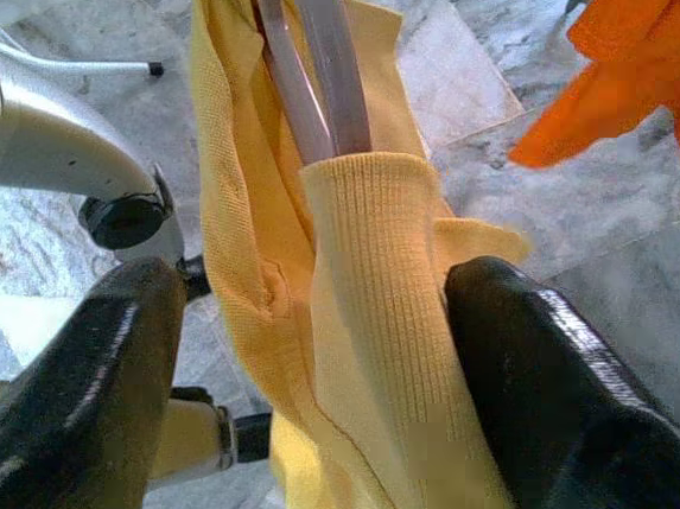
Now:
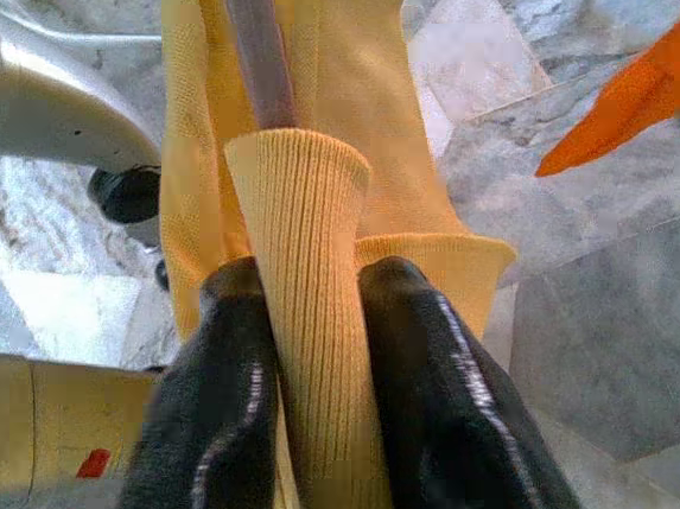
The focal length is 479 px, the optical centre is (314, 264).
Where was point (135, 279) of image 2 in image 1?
hidden
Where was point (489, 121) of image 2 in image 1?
[466, 145]
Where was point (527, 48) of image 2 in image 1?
[500, 76]
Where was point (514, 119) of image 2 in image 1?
[489, 143]
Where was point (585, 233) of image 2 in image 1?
[559, 252]
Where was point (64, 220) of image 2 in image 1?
[50, 243]
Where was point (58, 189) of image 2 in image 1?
[44, 212]
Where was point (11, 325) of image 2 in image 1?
out of view
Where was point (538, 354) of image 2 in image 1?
hidden
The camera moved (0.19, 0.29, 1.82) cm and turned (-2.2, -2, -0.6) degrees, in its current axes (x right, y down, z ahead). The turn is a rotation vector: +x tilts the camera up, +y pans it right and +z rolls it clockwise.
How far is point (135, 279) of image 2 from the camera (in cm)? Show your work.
Match in image 1: hidden, so can't triangulate
Depth ≈ 84.8 cm
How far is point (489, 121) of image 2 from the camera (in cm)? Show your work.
Match in image 1: (466, 145)
Lens distortion: small
Without the rotation = (466, 145) rotated by (2.2, 2, 0.6) degrees = (488, 125)
Shift in y = 125 - 121 = 4 px, too small to triangulate
Depth ≈ 86.2 cm
